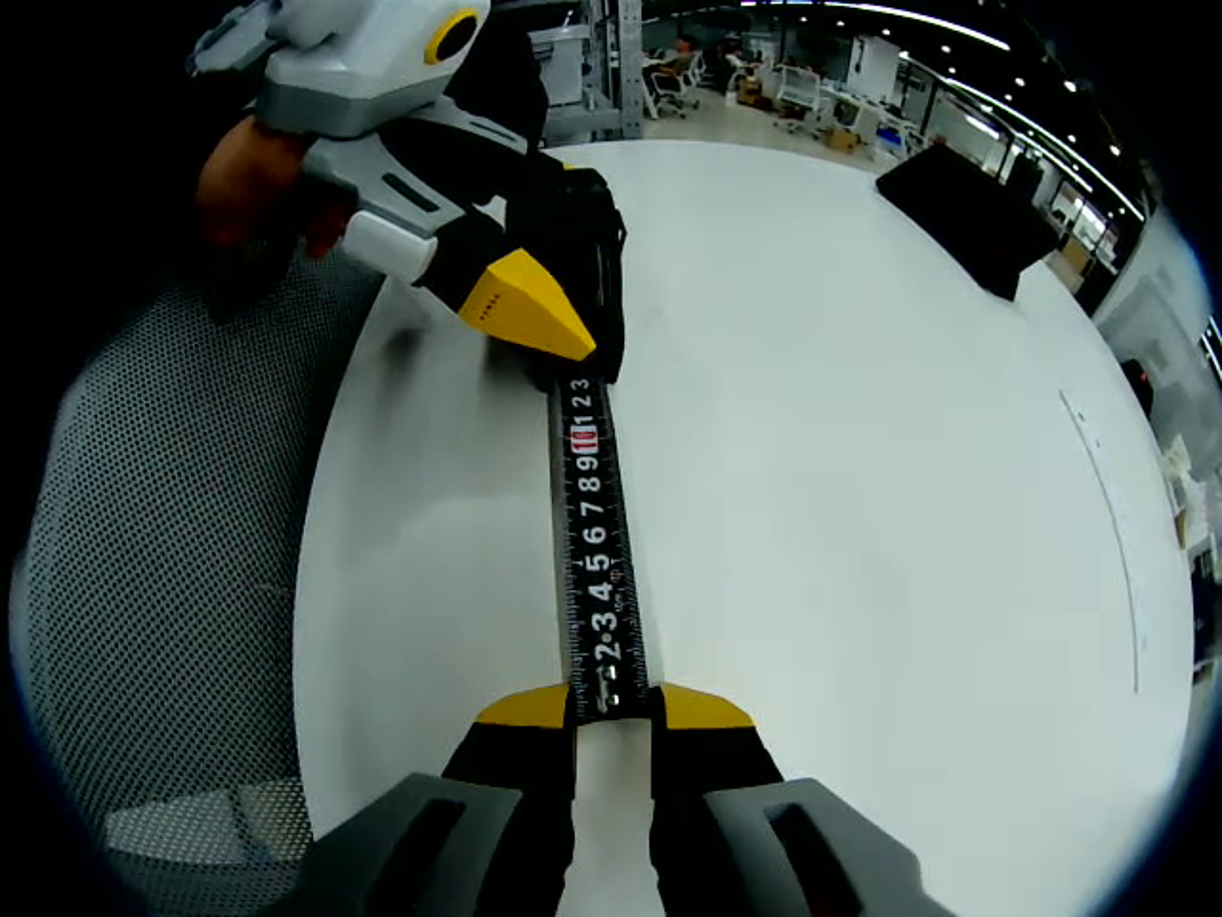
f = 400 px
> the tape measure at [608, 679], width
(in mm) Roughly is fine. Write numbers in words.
Twenty-two millimetres
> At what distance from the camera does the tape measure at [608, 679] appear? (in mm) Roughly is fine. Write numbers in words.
One hundred six millimetres
